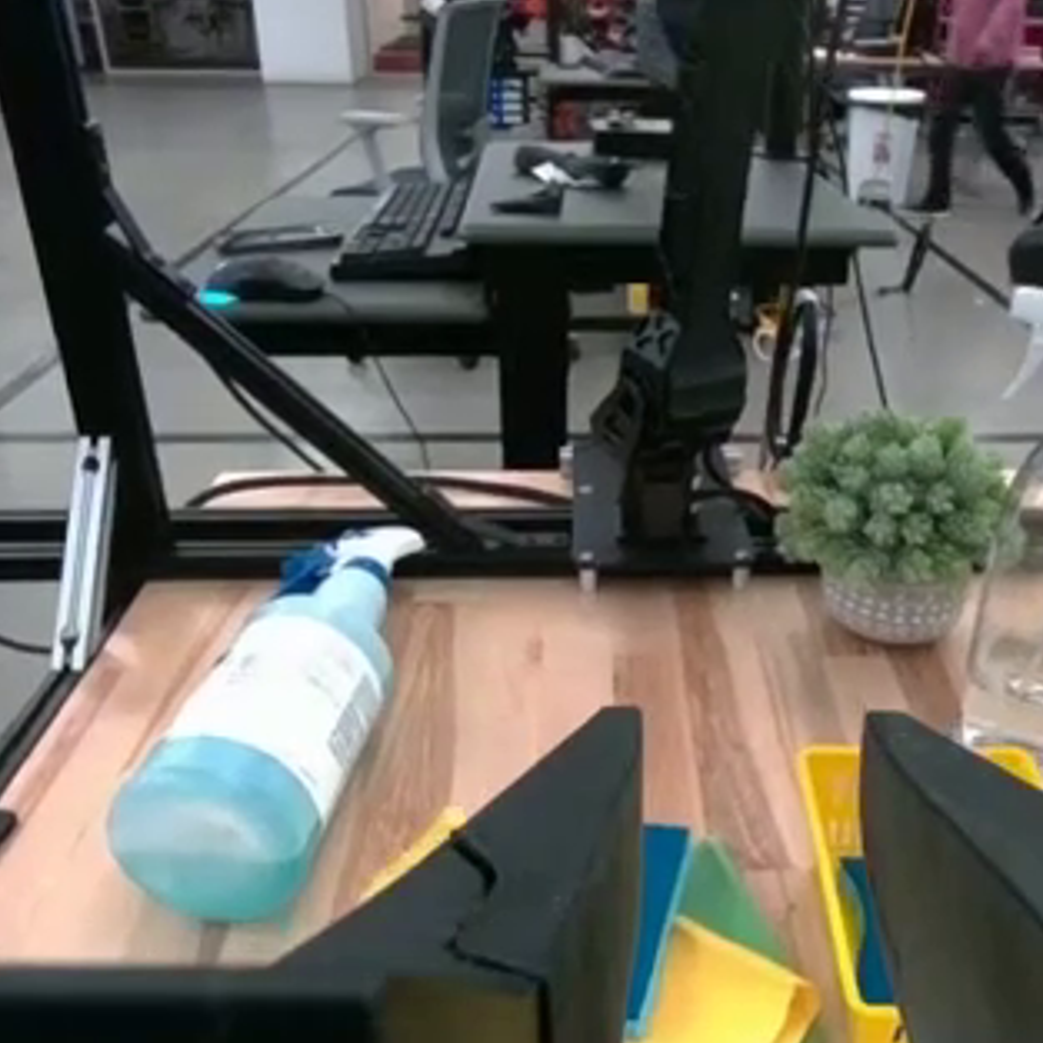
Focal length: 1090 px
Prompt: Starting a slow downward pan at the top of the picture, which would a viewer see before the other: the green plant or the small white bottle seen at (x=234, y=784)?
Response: the green plant

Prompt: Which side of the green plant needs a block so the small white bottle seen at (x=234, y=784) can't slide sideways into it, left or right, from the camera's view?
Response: left

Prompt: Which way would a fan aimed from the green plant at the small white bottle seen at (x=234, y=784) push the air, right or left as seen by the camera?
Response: left

